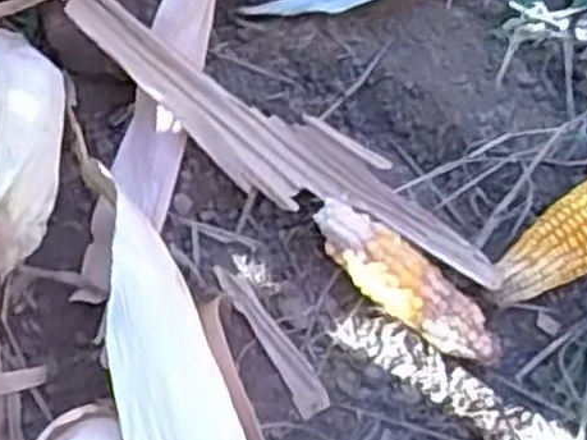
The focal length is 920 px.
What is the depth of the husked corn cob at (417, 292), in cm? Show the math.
Edges: (318, 210), (495, 360)
Physical size ≈ 12.4 cm
Size in pixels = sqrt((495 - 318)^2 + (360 - 210)^2) = 232 px
Distance = focal length * physical size / size in pixels = 920 * 12.4 / 232 = 49.2 cm
